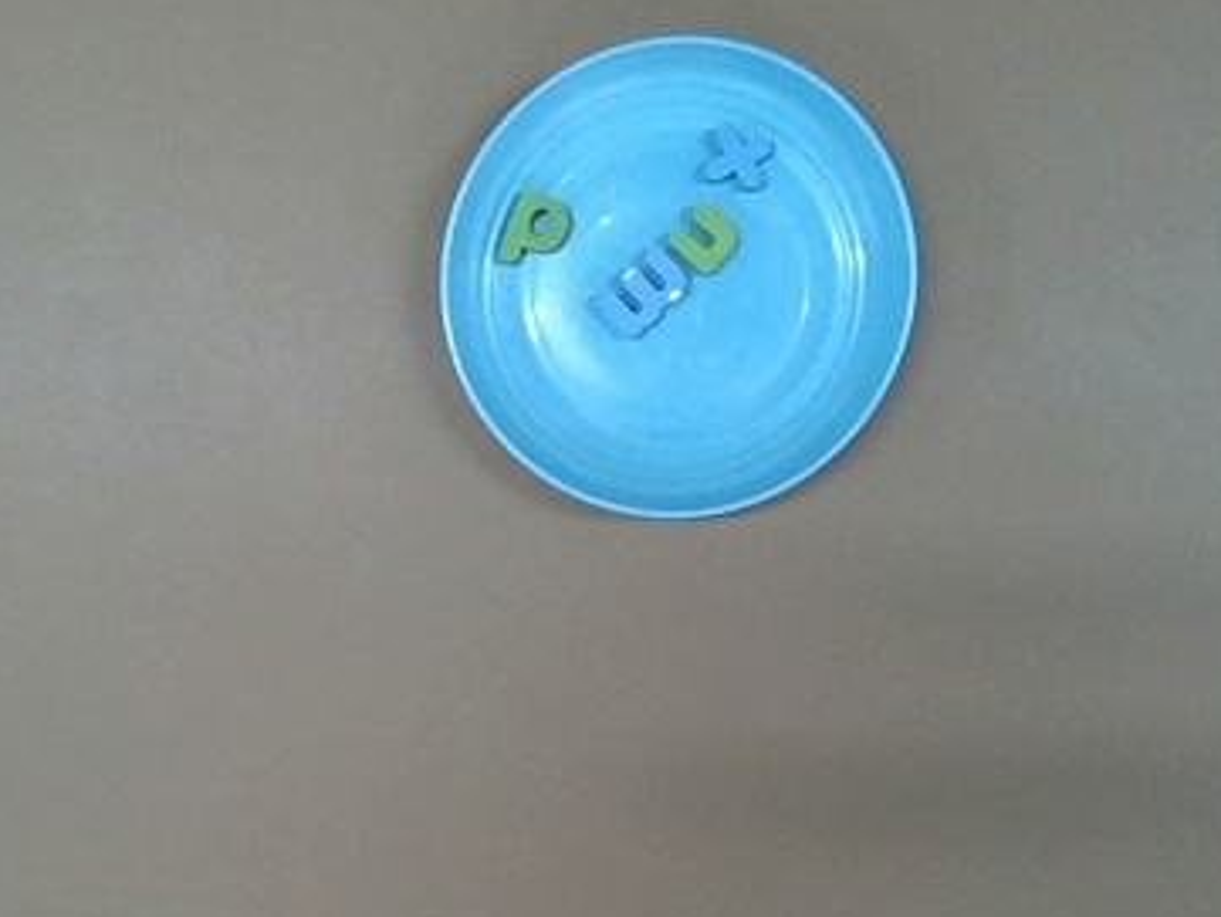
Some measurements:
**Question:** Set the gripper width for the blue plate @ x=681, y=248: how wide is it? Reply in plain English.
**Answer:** Looks like 19.9 centimeters.

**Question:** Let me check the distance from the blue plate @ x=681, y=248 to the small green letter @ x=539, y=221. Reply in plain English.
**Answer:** Best guess: 6.3 centimeters.

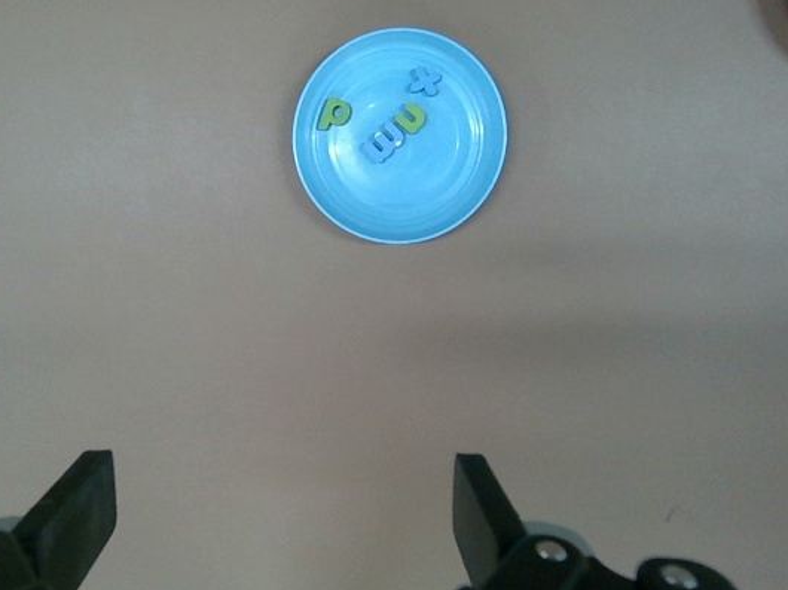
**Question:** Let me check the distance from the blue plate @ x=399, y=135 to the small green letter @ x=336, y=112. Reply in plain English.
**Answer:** Best guess: 6.5 centimeters.

